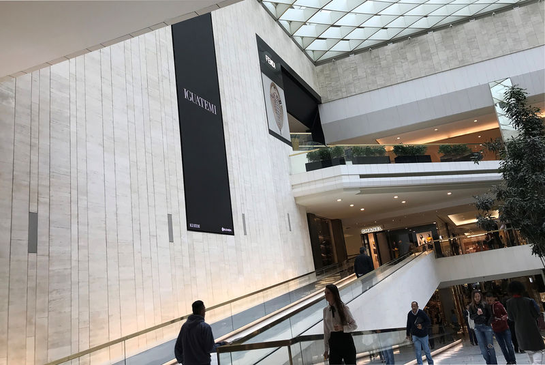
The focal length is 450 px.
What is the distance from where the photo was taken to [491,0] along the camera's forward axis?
79.7 feet

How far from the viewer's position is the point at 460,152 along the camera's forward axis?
67.7 ft

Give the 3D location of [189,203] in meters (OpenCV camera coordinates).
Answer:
(-2.19, 0.56, 11.87)

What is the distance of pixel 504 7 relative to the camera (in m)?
24.9

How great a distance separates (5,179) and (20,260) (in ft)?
4.36

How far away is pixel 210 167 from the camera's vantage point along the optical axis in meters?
13.2

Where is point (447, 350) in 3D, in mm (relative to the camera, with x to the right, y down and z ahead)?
(5919, 5655, 15125)

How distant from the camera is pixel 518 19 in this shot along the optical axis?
2472cm

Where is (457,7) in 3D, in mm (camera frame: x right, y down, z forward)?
(10213, -9667, 24750)

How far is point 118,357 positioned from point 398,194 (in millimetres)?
17444

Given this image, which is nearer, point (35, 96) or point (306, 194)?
point (35, 96)

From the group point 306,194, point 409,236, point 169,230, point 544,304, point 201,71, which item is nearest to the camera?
point 169,230

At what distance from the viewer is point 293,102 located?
2480cm

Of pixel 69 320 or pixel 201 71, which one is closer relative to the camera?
pixel 69 320

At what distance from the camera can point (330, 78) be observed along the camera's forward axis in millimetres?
27891

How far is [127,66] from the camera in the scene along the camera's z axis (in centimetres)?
1077

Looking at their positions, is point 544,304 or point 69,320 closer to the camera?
point 69,320

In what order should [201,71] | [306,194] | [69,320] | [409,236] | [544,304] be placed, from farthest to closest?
1. [409,236]
2. [544,304]
3. [306,194]
4. [201,71]
5. [69,320]

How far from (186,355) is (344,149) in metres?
15.1

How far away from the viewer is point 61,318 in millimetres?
7695

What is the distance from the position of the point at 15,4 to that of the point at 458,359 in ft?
38.9

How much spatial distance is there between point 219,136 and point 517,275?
49.6 ft

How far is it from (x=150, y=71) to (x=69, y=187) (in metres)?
4.45
